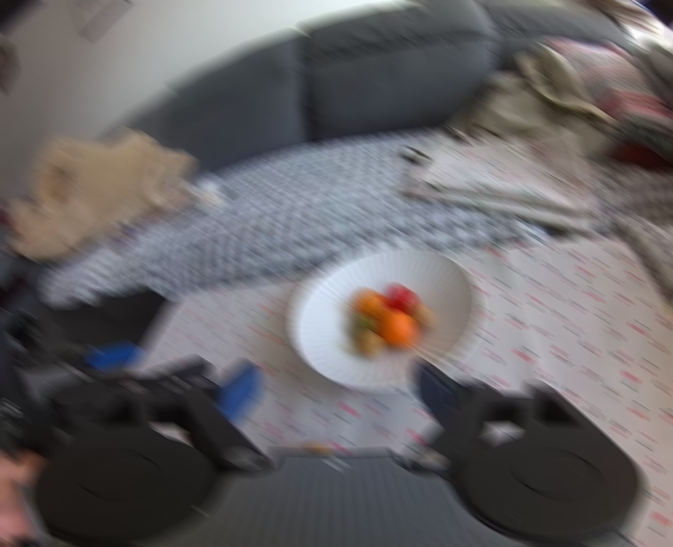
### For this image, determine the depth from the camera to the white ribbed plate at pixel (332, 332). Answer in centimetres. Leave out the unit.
36.7

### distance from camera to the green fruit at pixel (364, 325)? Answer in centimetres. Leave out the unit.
35.2

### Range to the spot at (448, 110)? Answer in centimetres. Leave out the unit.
69.2

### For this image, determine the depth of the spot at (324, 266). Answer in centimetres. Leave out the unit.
48.5

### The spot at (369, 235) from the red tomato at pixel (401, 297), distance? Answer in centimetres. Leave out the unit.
14.8

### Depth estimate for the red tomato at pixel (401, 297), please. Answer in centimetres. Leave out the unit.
35.6

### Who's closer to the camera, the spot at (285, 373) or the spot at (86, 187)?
spot at (285, 373)

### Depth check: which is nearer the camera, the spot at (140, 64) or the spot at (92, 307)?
spot at (92, 307)

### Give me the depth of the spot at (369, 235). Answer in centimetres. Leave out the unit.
47.0

